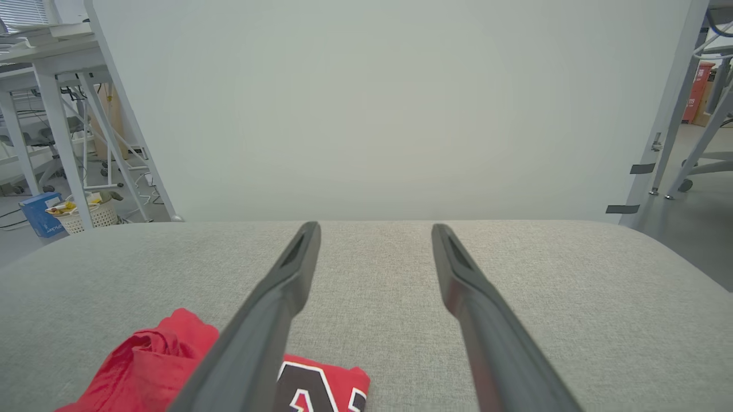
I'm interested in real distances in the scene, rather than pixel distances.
<question>Can you measure the spot at pixel column 362, row 150 to the spot at pixel column 475, row 59?</question>
<answer>288 millimeters</answer>
<question>depth from camera for the spot at pixel column 362, row 150</question>
<answer>644 millimeters</answer>
<question>Which is nearer to us in this shot, the spot at pixel column 649, row 56 or the spot at pixel column 308, row 325?</question>
<answer>the spot at pixel column 308, row 325</answer>
<question>the depth at the spot at pixel column 251, row 237?</question>
<answer>448 millimeters</answer>
<question>I'm trying to tell which is farther from the camera, the spot at pixel column 304, row 189 or the spot at pixel column 60, row 293.</question>
<answer>the spot at pixel column 304, row 189</answer>
<question>Please give distance of the spot at pixel column 251, row 237 from the spot at pixel column 308, row 325.</question>
<answer>223 millimeters</answer>
<question>Depth reading at the spot at pixel column 475, row 59?</question>
<answer>520 millimeters</answer>
